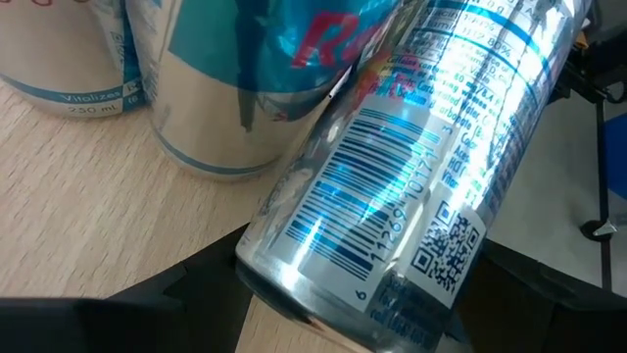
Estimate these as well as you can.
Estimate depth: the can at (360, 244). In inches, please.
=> 3
